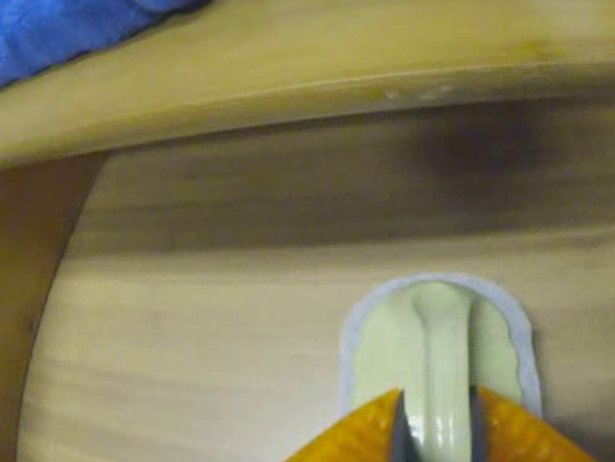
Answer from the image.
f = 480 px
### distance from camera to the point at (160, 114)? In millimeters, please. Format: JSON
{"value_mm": 147}

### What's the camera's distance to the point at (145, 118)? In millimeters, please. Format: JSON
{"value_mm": 149}

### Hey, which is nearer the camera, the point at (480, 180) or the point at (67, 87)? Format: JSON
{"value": "point at (67, 87)"}

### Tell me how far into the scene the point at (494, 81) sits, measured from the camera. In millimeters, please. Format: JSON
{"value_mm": 117}

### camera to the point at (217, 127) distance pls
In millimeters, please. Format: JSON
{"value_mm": 146}

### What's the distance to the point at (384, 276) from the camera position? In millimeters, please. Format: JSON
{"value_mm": 219}

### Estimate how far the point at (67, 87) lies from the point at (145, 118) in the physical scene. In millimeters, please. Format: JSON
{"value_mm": 75}

